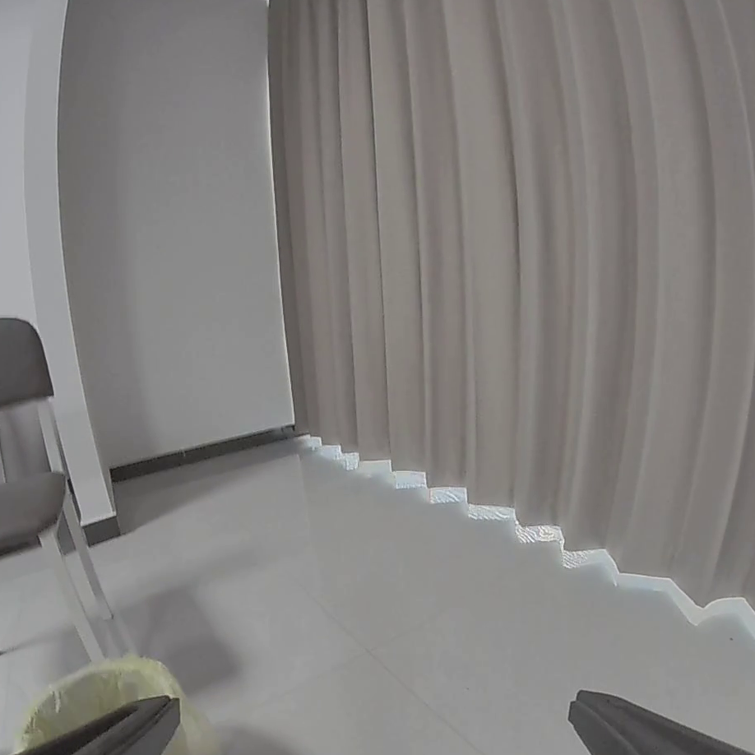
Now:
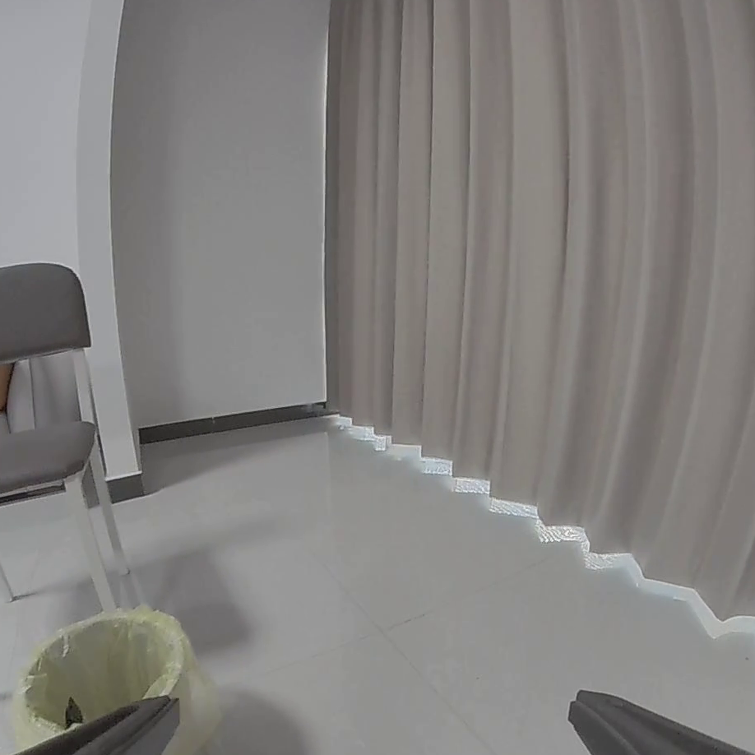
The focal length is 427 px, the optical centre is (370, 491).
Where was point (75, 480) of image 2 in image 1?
[50, 534]
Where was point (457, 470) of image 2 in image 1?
[431, 481]
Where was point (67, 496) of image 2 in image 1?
[44, 550]
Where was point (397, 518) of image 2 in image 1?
[375, 535]
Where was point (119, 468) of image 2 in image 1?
[93, 511]
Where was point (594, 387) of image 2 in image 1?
[555, 389]
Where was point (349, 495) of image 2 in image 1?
[326, 517]
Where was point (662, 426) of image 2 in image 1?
[625, 421]
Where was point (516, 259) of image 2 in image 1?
[468, 269]
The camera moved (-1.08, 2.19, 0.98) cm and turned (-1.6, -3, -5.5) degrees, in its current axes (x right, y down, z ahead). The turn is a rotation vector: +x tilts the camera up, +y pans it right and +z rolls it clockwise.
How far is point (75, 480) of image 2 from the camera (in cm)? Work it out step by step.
Same point in image 1: (50, 534)
Lens distortion: too large to triangulate
Estimated depth ≈ 61.4 cm
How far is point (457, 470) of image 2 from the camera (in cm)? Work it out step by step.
Same point in image 1: (431, 481)
Lens distortion: small
Corrected for the turn = (431, 481) rotated by (1.6, 3, 5.5) degrees = (455, 476)
Shift in y = 476 - 470 = 6 px, too small to triangulate
Estimated depth ≈ 162.1 cm
